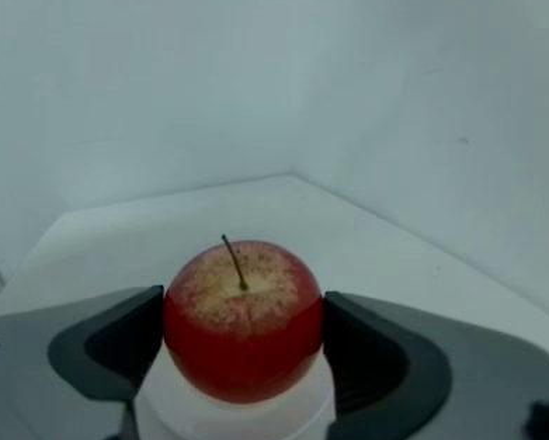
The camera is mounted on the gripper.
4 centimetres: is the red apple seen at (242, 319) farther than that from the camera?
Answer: yep
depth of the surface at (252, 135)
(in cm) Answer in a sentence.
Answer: The range from the camera to the surface at (252, 135) is 52.6 centimetres.
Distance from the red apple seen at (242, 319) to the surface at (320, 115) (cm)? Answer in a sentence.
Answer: A straight line from the surface at (320, 115) to the red apple seen at (242, 319) would be 48.9 centimetres long.
